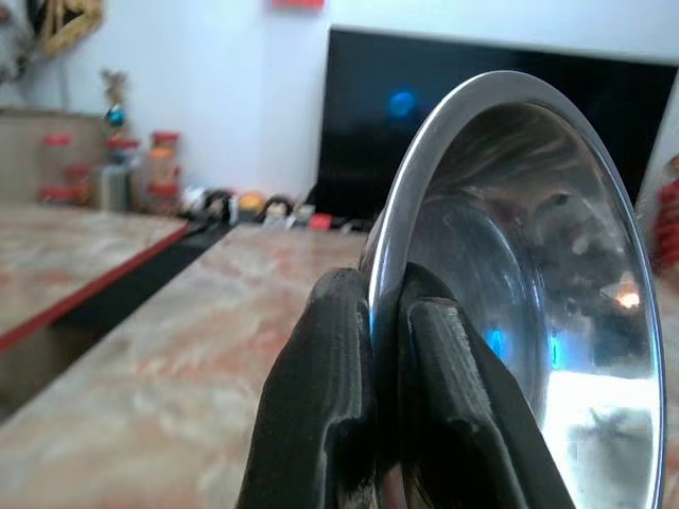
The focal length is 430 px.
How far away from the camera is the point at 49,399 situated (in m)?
0.369

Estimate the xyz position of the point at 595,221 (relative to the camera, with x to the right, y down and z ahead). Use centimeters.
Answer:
(10.6, -1.4, 18.0)

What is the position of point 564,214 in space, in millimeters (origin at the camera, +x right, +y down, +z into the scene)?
(92, -17, 179)

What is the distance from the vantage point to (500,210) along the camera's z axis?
17.1 cm

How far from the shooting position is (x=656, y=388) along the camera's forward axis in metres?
0.176

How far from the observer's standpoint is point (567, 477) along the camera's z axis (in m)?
0.169

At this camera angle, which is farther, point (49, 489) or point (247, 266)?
point (247, 266)

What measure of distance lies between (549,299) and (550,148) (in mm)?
68

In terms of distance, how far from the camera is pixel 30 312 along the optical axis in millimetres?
509

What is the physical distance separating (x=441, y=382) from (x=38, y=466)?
1.178 ft

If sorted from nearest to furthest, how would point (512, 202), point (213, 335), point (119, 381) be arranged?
point (512, 202) < point (119, 381) < point (213, 335)

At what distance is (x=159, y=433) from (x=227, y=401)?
62 millimetres

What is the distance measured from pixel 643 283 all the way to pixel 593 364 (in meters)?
0.040

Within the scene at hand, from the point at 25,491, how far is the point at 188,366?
0.164m

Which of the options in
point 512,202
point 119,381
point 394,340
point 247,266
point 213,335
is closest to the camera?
point 394,340

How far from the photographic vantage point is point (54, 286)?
580 millimetres

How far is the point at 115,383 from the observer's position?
398mm

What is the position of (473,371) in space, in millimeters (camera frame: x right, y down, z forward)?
(19, 17, 61)

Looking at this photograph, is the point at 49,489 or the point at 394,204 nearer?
the point at 394,204

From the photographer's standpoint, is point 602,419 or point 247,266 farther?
point 247,266

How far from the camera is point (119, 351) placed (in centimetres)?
44.7

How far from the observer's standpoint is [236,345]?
47.8 cm

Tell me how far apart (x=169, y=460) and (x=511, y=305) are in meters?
0.276
